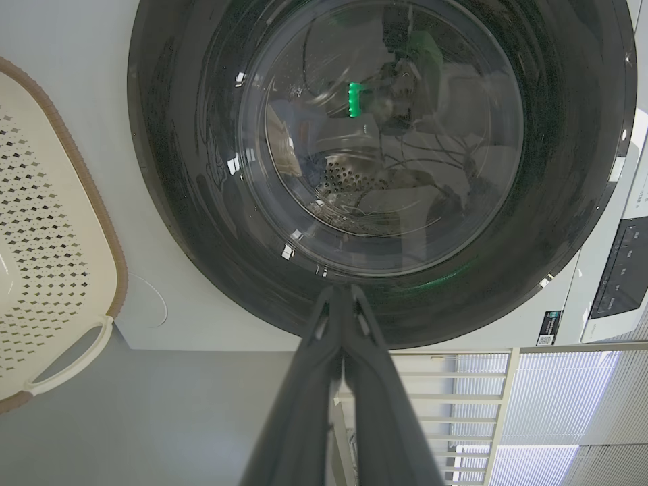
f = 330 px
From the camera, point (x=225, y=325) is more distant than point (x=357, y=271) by 10 centimetres.
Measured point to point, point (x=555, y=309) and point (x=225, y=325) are 45 centimetres apart.
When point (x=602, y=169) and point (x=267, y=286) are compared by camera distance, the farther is point (x=267, y=286).
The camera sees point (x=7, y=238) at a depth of 40 centimetres.
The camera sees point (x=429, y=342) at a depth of 38 centimetres.
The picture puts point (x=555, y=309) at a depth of 39 centimetres.
